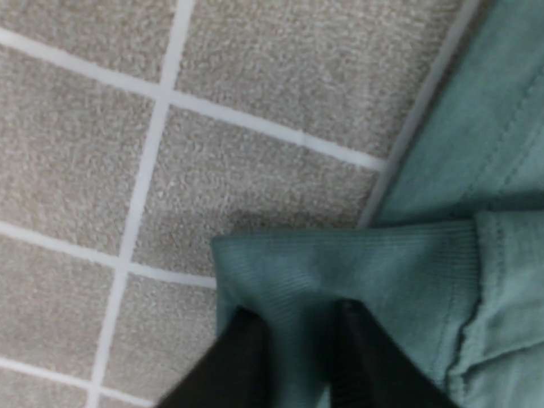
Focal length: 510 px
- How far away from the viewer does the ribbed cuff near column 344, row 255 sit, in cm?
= 10.4
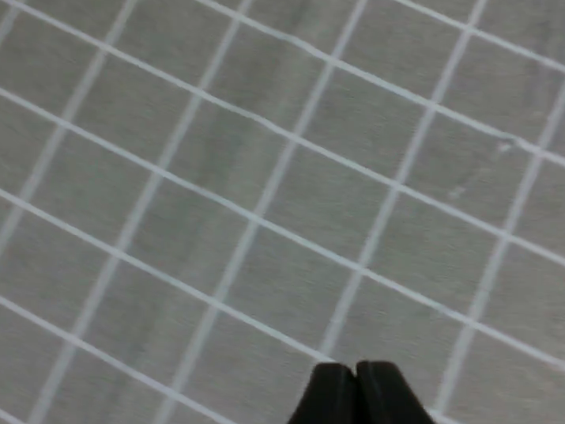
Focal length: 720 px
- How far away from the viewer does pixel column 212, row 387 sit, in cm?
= 29.4
